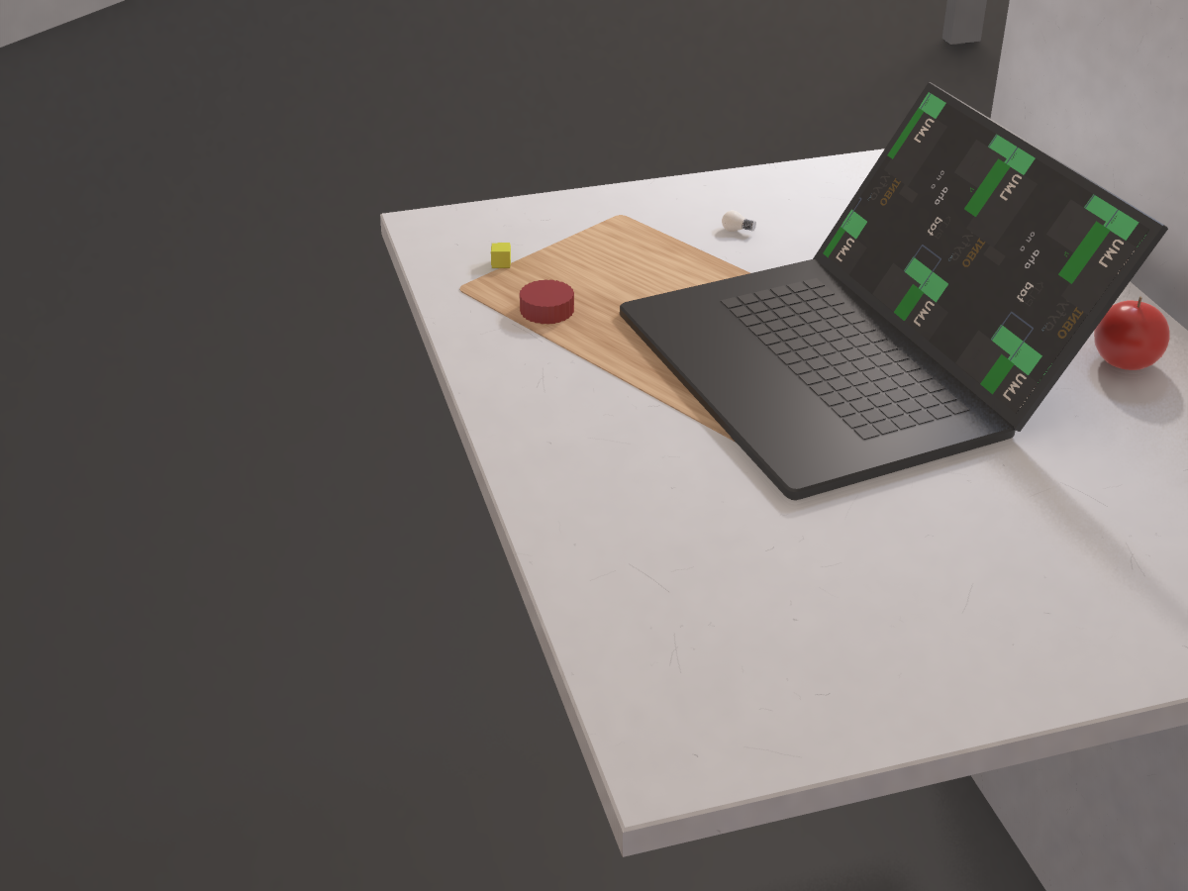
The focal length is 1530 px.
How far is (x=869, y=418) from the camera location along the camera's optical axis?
1352 millimetres

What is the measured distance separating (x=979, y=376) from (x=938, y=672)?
0.371 m

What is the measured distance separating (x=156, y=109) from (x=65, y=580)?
6.652 ft

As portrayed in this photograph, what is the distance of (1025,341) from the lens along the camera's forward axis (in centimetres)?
135.8

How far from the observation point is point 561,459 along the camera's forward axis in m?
1.325

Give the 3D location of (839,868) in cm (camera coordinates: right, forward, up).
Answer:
(33.8, 210.3, -58.3)

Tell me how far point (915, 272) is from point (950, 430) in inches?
8.22

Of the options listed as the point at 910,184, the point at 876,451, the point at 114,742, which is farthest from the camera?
the point at 114,742

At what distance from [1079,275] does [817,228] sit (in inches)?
15.80

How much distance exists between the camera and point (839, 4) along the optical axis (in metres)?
4.924

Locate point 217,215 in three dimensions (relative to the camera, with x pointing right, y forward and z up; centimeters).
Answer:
(-91.5, 370.6, 55.9)

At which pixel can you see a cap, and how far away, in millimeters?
(546,301), 1506 millimeters

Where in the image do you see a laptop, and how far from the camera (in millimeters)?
[908, 308], 1475 millimeters

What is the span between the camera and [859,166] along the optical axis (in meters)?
1.808

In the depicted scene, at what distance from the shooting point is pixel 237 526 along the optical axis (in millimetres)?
2719

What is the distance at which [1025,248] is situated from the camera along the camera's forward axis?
4.544 feet

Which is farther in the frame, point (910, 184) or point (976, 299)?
point (910, 184)

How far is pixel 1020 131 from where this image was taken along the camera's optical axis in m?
1.821

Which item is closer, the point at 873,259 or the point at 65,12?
the point at 873,259
